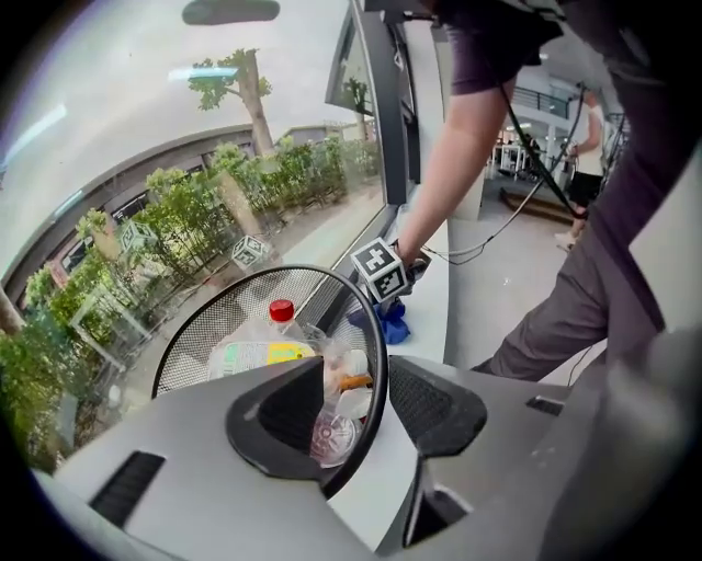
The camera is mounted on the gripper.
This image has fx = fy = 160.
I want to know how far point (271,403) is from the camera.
I'd estimate 0.058 meters.
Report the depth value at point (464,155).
0.185 meters, roughly.
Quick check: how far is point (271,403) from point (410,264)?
The distance is about 0.322 meters.
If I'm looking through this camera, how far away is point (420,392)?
0.075 meters or so.
